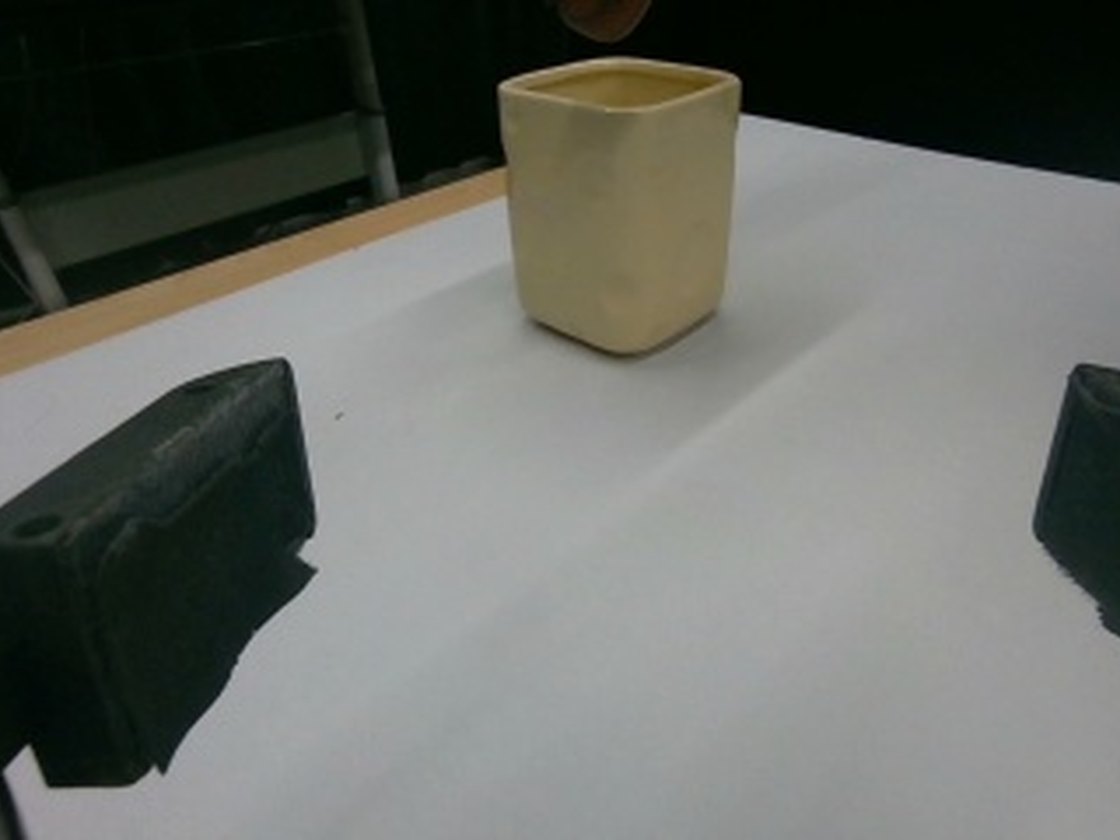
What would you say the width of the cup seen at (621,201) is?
It's about 9.7 centimeters across.
